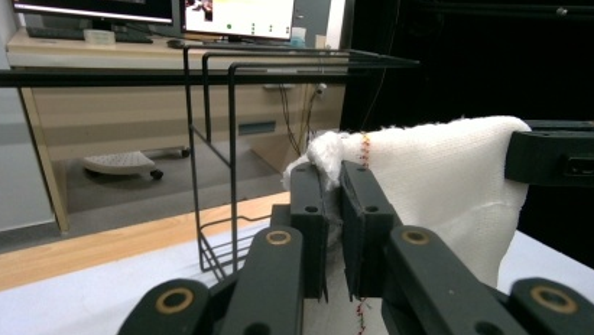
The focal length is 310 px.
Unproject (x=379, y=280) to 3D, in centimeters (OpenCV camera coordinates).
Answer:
(2.1, 2.9, 7.9)

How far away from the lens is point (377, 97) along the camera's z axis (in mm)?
1507

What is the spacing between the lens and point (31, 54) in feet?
3.317

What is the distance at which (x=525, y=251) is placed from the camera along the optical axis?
496mm

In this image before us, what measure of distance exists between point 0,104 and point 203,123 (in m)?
0.696

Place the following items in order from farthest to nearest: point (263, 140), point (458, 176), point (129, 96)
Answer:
point (263, 140)
point (129, 96)
point (458, 176)

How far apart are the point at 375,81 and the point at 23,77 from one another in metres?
1.263

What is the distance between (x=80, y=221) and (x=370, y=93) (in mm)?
1451

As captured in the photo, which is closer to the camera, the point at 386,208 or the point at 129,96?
the point at 386,208

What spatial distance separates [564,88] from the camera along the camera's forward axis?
1.042 metres

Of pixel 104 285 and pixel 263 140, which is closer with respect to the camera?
pixel 104 285

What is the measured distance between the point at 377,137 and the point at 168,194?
1715 millimetres

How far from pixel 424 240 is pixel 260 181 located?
1.866 m

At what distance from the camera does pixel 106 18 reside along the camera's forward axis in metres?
1.419

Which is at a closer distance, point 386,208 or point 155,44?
point 386,208

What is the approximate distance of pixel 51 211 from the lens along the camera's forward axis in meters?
1.250

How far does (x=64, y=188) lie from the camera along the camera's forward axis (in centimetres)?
148.0

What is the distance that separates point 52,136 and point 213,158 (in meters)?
1.007

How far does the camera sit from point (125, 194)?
1.618 metres

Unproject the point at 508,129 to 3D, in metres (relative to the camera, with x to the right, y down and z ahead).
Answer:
(0.098, -0.018, 0.144)

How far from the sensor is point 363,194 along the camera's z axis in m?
0.083

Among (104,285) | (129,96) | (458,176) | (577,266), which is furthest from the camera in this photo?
(129,96)

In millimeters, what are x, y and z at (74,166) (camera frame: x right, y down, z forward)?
(-1289, -4, 1803)
